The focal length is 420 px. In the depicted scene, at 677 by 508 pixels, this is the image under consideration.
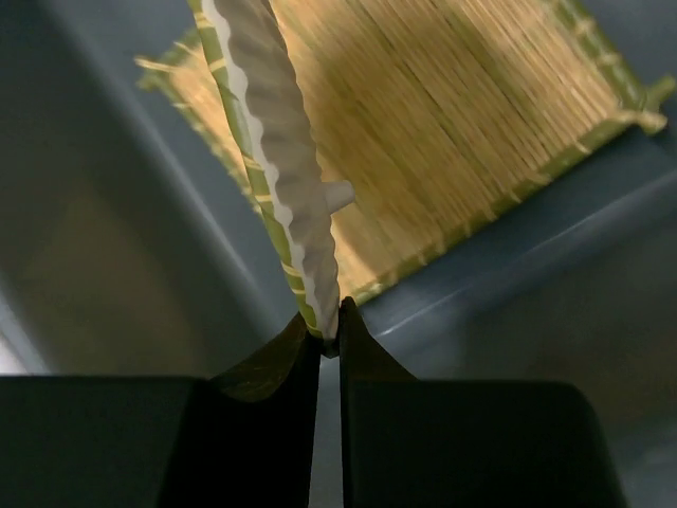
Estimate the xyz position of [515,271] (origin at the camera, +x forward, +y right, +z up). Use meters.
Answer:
(0.229, 0.093, -0.011)

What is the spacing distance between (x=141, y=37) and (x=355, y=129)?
0.621ft

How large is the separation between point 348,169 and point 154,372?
0.169 m

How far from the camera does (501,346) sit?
253mm

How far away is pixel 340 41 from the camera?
0.240m

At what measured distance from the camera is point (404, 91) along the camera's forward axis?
23.4cm

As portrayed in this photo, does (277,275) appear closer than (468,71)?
No

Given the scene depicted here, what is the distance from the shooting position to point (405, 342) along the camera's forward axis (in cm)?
26.9

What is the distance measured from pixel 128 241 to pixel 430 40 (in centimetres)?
22.6

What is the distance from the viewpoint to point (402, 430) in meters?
0.032

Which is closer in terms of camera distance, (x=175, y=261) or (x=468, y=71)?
(x=468, y=71)

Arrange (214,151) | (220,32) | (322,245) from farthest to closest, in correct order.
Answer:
1. (214,151)
2. (322,245)
3. (220,32)

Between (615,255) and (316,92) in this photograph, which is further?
(316,92)

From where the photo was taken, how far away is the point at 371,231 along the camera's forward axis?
25.4 cm

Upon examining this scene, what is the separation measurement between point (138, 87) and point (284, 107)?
0.283 m

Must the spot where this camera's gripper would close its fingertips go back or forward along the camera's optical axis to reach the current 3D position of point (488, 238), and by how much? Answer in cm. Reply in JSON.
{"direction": "forward", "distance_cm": 8.9}

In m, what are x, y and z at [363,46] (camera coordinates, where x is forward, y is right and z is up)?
(0.236, 0.009, 0.117)

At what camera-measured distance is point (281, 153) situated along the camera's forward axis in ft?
0.298

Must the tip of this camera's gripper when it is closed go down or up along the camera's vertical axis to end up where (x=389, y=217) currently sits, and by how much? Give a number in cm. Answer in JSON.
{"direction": "up", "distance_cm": 3.9}

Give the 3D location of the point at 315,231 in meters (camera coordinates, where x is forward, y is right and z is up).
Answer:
(0.106, -0.008, 0.005)

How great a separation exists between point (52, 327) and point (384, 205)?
195 millimetres

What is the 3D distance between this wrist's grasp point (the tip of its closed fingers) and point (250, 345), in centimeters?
17.2

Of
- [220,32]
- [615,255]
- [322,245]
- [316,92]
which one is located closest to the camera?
[220,32]

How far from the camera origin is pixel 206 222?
318mm

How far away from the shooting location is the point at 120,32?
0.312m

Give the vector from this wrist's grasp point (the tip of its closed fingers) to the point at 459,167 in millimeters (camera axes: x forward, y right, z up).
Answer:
(83, 68, 66)

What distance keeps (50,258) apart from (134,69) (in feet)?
0.534
